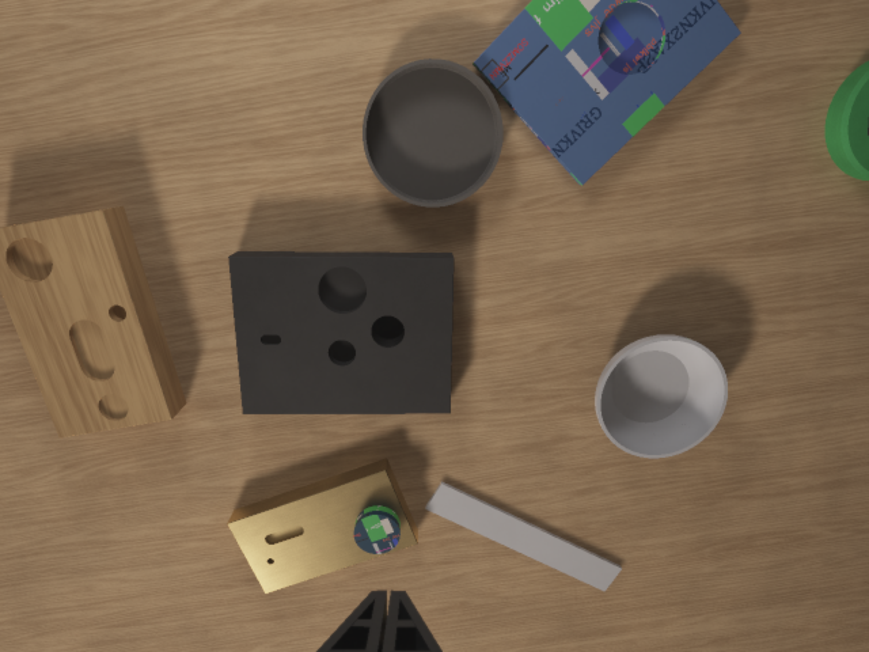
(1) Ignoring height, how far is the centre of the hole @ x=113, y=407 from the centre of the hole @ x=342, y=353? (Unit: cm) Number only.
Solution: 18.0
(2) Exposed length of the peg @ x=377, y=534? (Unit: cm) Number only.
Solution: 1.3
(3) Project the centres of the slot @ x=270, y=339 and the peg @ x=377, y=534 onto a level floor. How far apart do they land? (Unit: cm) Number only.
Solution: 18.5
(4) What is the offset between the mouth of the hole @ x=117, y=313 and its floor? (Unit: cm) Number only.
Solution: 0.7
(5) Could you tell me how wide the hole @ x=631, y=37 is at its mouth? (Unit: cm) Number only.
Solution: 4.7
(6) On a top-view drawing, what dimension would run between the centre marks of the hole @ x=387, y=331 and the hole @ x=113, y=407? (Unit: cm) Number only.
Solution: 21.9
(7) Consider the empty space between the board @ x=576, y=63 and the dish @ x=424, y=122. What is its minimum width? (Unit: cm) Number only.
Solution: 0.5
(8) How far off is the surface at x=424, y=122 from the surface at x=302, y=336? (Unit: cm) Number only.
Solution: 18.1
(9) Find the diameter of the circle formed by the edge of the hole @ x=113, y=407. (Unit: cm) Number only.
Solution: 2.2
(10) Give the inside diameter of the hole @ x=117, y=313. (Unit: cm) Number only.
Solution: 1.3
